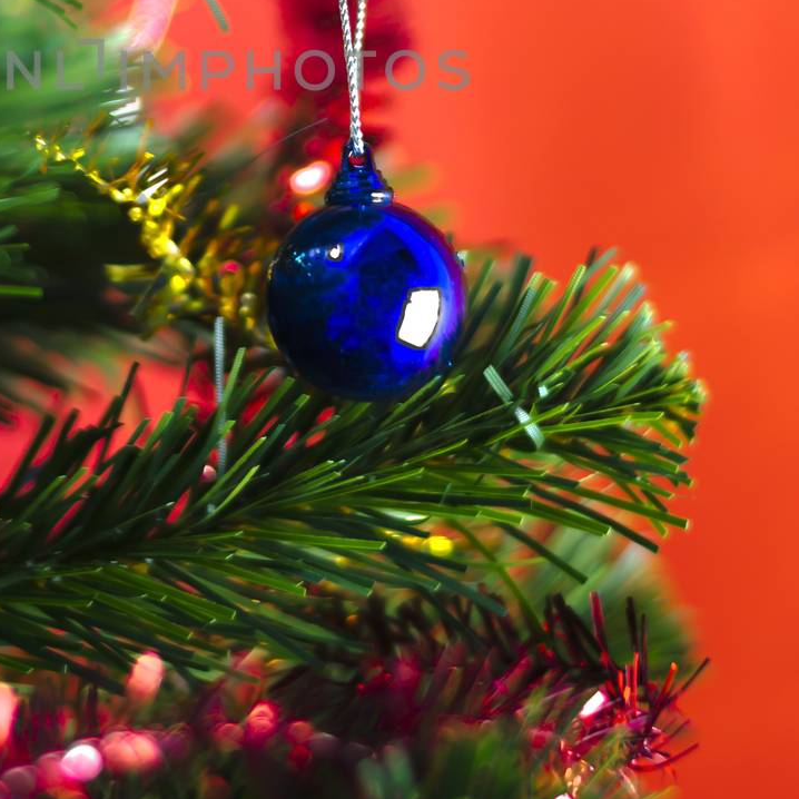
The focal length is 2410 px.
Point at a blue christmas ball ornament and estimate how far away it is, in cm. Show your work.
Location: (365, 292)
Opposite edges: (351, 145), (370, 398)
Apparent span = √((370 − 351)² + (398 − 145)²) = 254 px
Real span ≈ 4.1 cm
Distance = focal length × real span ÷ apparent span = 2410 × 4.1 ÷ 254 = 38.9 cm
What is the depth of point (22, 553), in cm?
37.1
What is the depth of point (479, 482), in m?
0.389
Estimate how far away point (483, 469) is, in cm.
38.9
